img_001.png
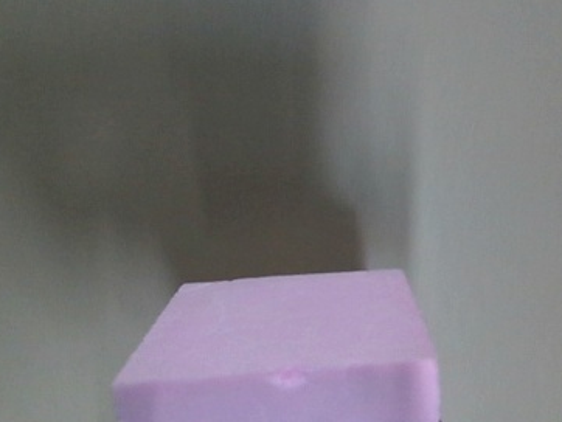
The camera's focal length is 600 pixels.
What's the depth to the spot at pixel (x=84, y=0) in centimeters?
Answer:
20.7 cm
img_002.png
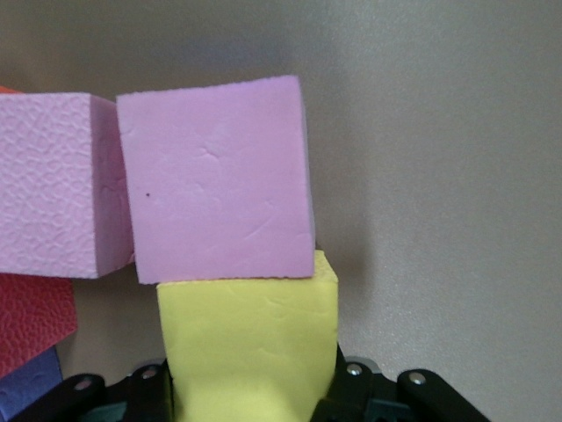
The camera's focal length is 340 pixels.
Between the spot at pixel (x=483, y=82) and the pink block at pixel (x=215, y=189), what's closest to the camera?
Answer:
The pink block at pixel (x=215, y=189)
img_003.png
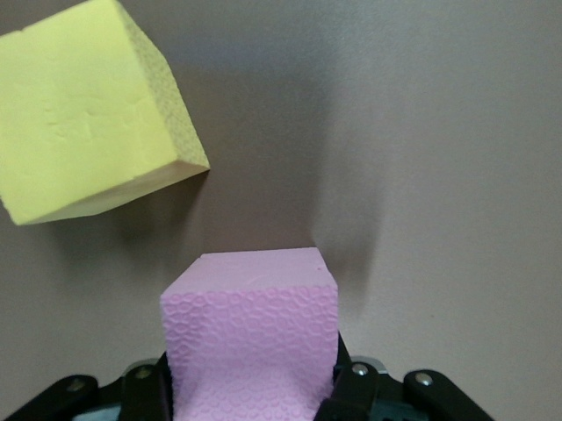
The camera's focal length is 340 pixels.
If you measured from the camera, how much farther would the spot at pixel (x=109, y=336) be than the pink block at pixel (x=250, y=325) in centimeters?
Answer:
6.2 cm
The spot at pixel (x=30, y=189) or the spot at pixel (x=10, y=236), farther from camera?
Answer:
The spot at pixel (x=10, y=236)
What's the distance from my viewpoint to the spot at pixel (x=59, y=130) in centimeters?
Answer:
11.0 cm
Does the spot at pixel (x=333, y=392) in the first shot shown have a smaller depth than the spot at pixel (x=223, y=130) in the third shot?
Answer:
Yes
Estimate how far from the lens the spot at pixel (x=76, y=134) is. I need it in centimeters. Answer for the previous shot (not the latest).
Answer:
10.5 cm
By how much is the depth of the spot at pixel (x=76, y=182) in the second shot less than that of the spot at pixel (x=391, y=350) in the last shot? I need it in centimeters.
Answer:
7.5 cm
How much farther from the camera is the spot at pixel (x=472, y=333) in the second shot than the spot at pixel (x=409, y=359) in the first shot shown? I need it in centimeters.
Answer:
5.5 cm
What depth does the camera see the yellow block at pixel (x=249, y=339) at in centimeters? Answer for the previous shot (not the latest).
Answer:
11.2 cm
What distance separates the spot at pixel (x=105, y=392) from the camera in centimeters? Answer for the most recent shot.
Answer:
10.9 cm
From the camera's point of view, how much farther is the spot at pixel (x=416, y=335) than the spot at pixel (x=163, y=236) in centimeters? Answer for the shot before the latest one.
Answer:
5.7 cm
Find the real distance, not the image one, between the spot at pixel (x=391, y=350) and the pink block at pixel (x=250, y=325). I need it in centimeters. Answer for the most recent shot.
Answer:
10.3 cm
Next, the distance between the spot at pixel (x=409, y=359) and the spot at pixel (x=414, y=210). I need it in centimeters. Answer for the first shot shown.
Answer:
11.8 cm
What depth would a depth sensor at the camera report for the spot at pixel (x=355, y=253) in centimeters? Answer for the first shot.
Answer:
22.2 cm
